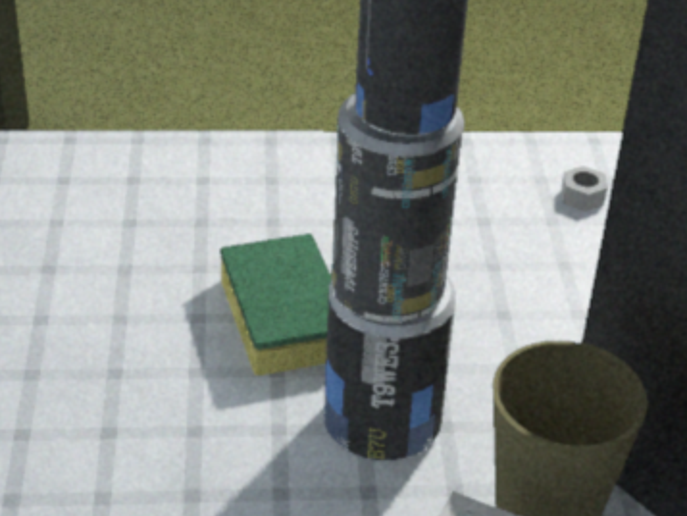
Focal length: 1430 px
Q: The cup seen at 566,412 and the spot at 226,139: which is further from the camera?
A: spot at 226,139
Q: Checking: how far is the can seen at 393,218 from my camera right now? (in mm) Just the number.
A: 746
Q: What's the camera depth reading for the nut seen at 584,187? (in mm) Just the number.
A: 1062
Q: What's the camera's distance to the spot at 672,503? (in mm) Just the number.
A: 822
Q: Which one is more in the foreground, the spot at 156,60 or the spot at 543,166?
A: spot at 543,166
